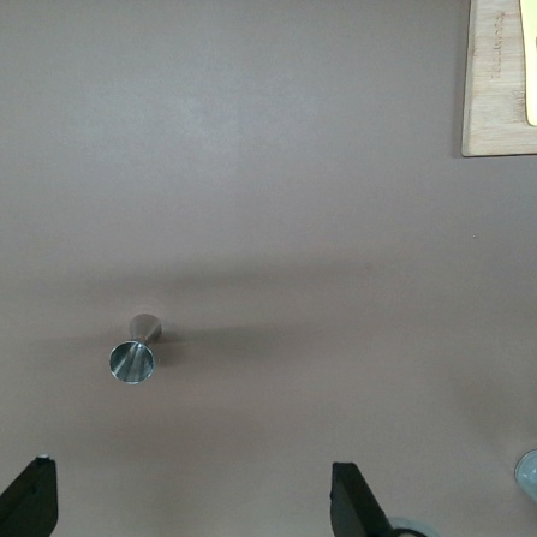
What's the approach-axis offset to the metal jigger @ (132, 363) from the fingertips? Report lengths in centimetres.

About 32.6 cm along the axis.

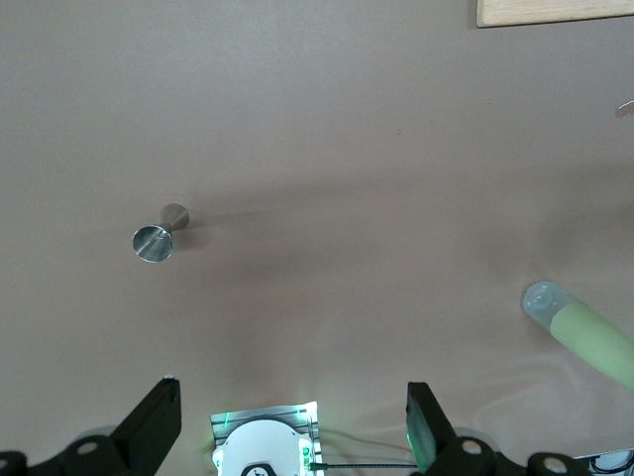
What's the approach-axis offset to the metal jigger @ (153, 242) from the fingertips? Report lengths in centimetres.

About 30.4 cm along the axis.

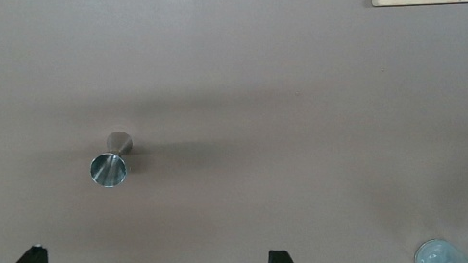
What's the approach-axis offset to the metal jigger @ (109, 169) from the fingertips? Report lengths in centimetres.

About 32.7 cm along the axis.

